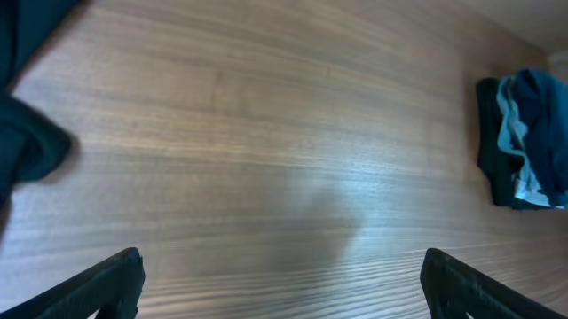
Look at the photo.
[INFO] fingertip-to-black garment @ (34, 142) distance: 230 mm
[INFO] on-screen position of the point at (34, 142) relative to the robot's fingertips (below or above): above
